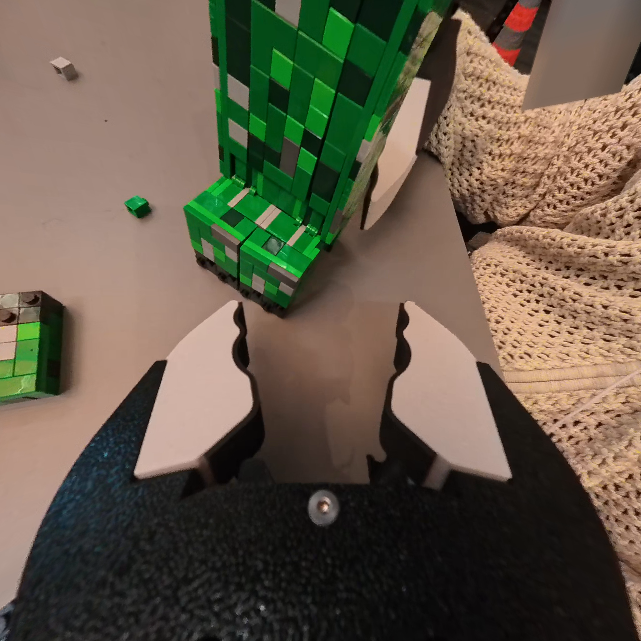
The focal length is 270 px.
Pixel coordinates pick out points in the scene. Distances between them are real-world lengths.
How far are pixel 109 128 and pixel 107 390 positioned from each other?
18.6 cm

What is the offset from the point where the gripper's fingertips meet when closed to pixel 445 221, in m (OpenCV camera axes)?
(0.117, -0.084, 0.109)

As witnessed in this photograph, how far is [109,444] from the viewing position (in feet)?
0.21

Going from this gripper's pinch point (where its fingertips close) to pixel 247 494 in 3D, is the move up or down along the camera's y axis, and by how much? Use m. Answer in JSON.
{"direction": "down", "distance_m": 0.042}

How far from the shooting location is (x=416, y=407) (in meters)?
0.07

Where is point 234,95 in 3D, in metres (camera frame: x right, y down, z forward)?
(-0.034, -0.089, 0.106)

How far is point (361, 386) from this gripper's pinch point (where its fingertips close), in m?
0.07

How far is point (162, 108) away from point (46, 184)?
0.343 ft

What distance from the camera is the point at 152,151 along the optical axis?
0.636 feet

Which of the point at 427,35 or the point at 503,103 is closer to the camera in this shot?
the point at 427,35

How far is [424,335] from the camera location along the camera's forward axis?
0.332 ft

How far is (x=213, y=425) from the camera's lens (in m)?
0.07

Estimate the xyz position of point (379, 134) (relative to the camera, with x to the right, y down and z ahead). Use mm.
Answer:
(23, -71, 103)

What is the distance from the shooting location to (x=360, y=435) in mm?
162

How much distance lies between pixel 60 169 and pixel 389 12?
209mm

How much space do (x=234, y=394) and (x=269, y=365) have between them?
87 millimetres

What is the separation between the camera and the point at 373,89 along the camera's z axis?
0.09 meters

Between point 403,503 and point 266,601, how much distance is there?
1.05 inches

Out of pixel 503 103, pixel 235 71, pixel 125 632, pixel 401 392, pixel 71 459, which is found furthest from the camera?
pixel 503 103

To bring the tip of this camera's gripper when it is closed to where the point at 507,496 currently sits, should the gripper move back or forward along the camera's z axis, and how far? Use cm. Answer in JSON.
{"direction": "back", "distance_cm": 8.9}

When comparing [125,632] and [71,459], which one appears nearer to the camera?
[125,632]

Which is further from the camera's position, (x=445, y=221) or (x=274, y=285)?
(x=445, y=221)

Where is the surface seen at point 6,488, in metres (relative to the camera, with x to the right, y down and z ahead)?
(-0.134, 0.071, 0.114)

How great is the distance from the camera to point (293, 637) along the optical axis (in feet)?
0.12

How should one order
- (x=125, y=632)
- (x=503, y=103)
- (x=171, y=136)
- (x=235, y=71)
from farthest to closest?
(x=503, y=103) → (x=171, y=136) → (x=235, y=71) → (x=125, y=632)

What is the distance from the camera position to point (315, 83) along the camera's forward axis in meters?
0.09

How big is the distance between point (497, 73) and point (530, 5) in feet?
4.60
